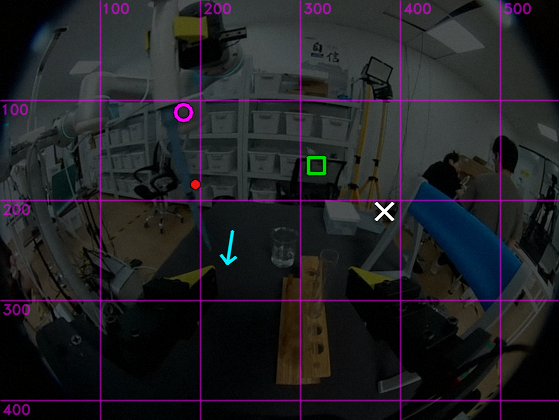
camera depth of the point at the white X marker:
2.437 metres.
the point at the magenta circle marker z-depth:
0.347 metres.
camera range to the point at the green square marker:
1.407 metres.
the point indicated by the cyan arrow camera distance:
0.438 metres.
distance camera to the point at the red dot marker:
2.090 metres.
